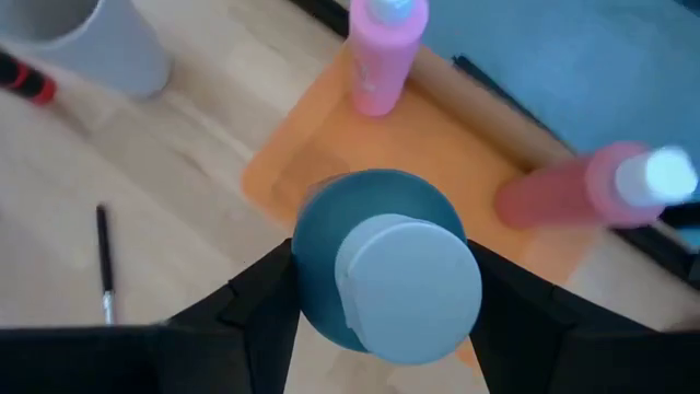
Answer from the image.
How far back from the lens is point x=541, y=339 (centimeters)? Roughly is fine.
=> 6
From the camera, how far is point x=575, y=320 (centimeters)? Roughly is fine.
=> 6
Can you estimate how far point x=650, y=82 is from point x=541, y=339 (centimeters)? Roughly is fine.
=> 162
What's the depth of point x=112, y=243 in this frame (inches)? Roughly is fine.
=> 13
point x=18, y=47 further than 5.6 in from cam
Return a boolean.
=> True
